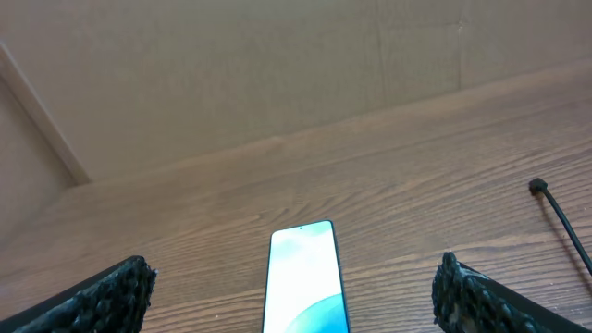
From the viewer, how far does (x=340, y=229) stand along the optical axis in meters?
0.346

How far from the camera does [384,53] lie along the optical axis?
55.8 centimetres

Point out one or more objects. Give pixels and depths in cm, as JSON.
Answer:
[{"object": "slanted joint", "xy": [43, 110], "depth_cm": 59.8}, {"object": "plain tan wall", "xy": [231, 75], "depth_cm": 57.2}]

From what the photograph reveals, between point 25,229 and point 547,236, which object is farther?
point 25,229

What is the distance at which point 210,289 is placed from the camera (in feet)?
1.050

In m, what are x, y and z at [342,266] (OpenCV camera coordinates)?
(0.046, 0.100, 0.301)

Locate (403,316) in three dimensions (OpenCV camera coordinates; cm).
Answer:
(8.7, 12.2, 24.3)

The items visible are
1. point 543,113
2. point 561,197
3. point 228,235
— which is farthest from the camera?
point 543,113

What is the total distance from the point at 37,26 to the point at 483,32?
79.7 centimetres

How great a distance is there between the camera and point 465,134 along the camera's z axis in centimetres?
44.8

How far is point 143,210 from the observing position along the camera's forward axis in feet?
1.655

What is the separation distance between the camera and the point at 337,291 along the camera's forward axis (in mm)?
269

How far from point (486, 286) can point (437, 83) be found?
59.3 centimetres

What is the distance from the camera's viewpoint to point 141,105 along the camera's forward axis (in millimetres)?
597

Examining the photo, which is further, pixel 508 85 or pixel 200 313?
pixel 508 85

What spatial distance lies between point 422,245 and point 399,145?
207 mm

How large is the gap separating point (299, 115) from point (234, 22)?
20.6 centimetres

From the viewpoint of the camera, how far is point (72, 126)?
61.5 centimetres
